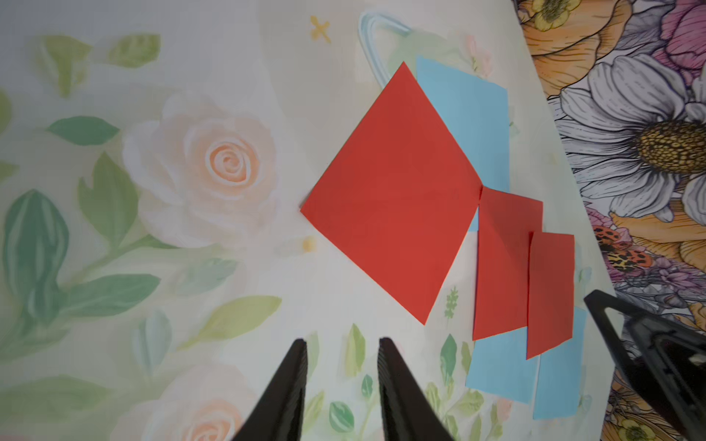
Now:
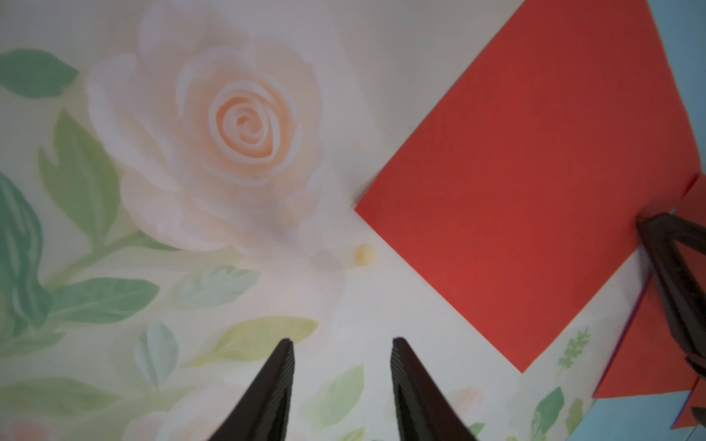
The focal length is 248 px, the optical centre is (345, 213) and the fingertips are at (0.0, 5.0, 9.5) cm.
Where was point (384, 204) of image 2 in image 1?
[318, 207]
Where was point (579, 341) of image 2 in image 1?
[452, 296]
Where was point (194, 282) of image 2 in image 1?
[188, 272]
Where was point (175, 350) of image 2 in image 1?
[169, 335]
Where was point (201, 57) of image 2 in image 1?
[201, 123]
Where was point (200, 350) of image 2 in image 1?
[190, 333]
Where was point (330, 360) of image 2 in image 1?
[292, 330]
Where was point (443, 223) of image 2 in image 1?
[356, 219]
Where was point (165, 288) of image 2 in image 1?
[165, 280]
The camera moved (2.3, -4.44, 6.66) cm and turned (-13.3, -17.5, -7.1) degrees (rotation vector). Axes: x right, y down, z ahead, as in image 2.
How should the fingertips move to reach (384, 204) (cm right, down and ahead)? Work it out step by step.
In image 1: (318, 207)
Lens distortion: small
Without the rotation = (318, 207) rotated by (13.3, 17.5, 7.1) degrees = (400, 149)
Disparity in y = 149 - 204 = -55 px
Pixels from centre = 149 - 213 = -64 px
Depth = (focal length × move down - pixels from centre × move ahead) / disparity = (248 × (-4.44) - (-64) × 6.66) / (-55) = (-1101.12 - (-426.24)) / (-55) = -674.88 / (-55) = 12.3 cm
Right of the camera = (x - centre x) × depth / focal length = (384 - 345) × 12.3 / 248 = 1.9 cm
Down from the camera = (y - centre y) × depth / focal length = (204 - 213) × 12.3 / 248 = -0.4 cm
Offset = (right, down, depth) - fingertips = (1.9, -0.4, 12.3) - (0.0, 5.0, 9.5) = (1.9, -5.4, 2.8) cm
Would closing now pinch that exact spot? no
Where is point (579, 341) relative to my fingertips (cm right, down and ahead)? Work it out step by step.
In image 1: (452, 296)
Lens distortion: small
Without the rotation = (452, 296) rotated by (13.3, 17.5, 7.1) degrees = (538, 264)
Disparity in y = 264 - 341 = -77 px
Pixels from centre = 264 - 213 = 51 px
Depth = (focal length × move down - pixels from centre × move ahead) / disparity = (248 × (-4.44) - 51 × 6.66) / (-77) = (-1101.12 - 339.66) / (-77) = -1440.78 / (-77) = 18.7 cm
Right of the camera ≈ 17.7 cm
Down from the camera ≈ 9.1 cm
Offset = (right, down, depth) - fingertips = (17.7, 9.1, 18.7) - (0.0, 5.0, 9.5) = (17.7, 4.1, 9.2) cm
Would closing now pinch that exact spot? no
